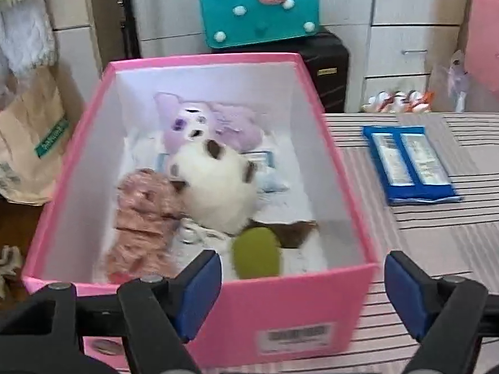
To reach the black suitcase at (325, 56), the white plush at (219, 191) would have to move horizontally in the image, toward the right.
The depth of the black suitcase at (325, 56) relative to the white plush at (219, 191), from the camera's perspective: farther.
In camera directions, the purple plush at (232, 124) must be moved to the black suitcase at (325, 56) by 13.6 centimetres right, 23.1 centimetres up and 63.0 centimetres forward.
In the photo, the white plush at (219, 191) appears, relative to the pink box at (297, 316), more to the left.
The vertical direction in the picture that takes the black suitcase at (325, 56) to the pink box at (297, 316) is down.
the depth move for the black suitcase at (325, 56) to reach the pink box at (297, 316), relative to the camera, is closer
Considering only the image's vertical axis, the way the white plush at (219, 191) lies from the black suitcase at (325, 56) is down.
